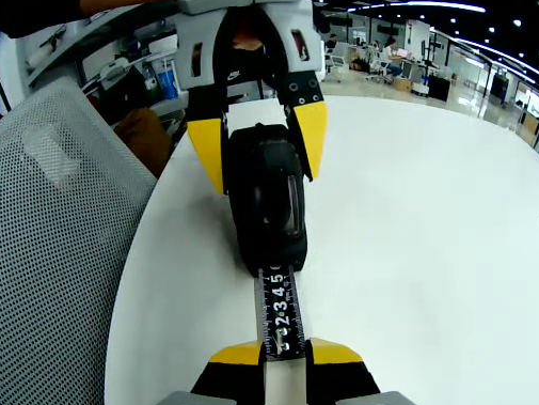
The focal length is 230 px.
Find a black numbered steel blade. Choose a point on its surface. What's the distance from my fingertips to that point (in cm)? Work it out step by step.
Where the fingertips would meet: pixel (286, 339), depth ≈ 12.5 cm
Black numbered steel blade: pixel (282, 320), depth ≈ 12.8 cm
Forward = object depth − fingertip depth = 12.8 − 12.5 = 0.3 cm
Right of the fingertips ≈ -0.3 cm
Down from the fingertips ≈ -1.2 cm
Distance = √(forward² + right² + down²) = √(0.3² + (-0.3)² + (-1.2)²) = 1.3 cm
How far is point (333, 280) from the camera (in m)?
0.156
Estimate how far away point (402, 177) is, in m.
0.232
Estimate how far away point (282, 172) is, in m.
0.118
